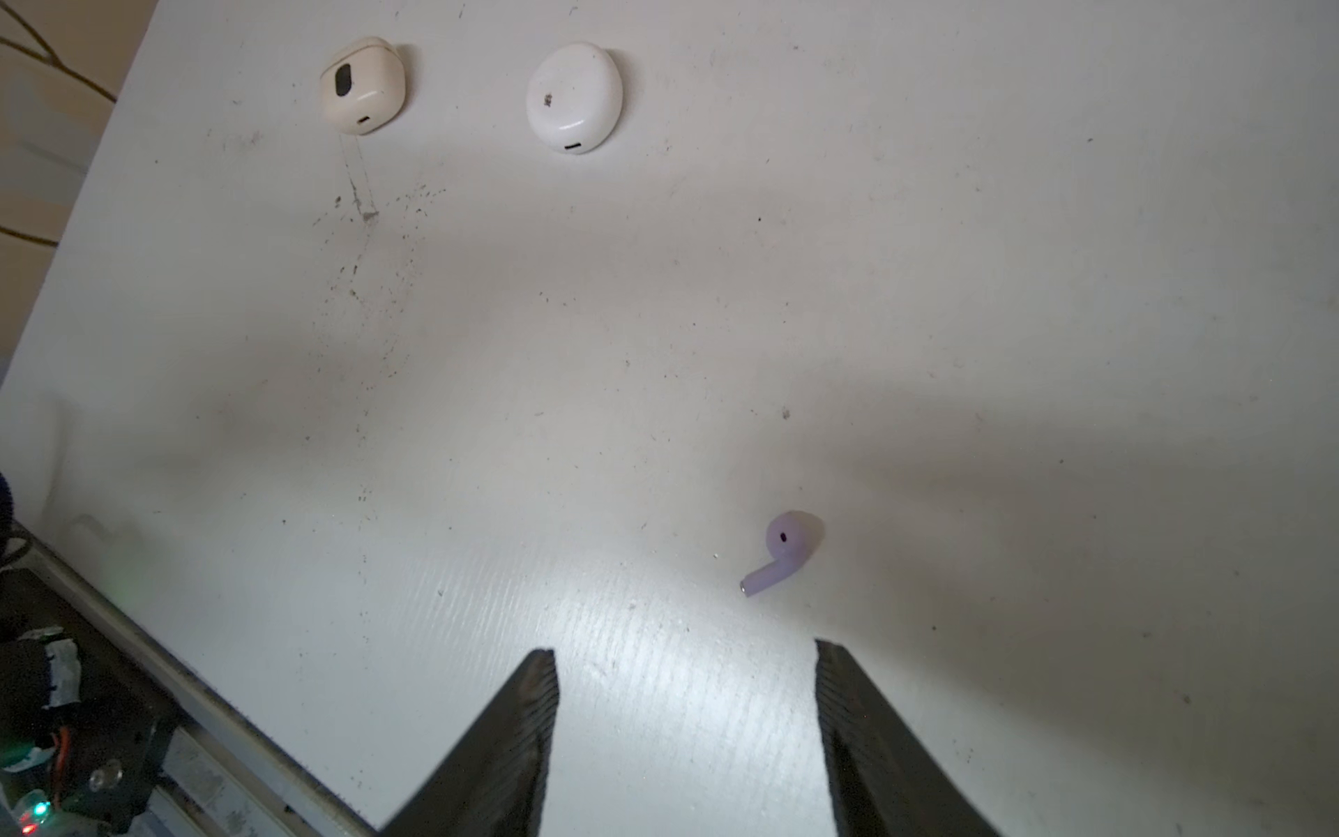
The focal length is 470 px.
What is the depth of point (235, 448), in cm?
28.4
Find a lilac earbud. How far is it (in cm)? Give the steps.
Pixel: (788, 538)
Endpoints: (766, 588), (799, 519)
Size in the image = √((799 - 766)² + (588 - 519)²) = 76 px
Actual size ≈ 2.8 cm
Distance from the camera = focal length × actual size / size in the image = 470 × 2.8 / 76 = 17.3 cm
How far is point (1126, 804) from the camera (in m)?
0.138
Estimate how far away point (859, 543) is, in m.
0.171
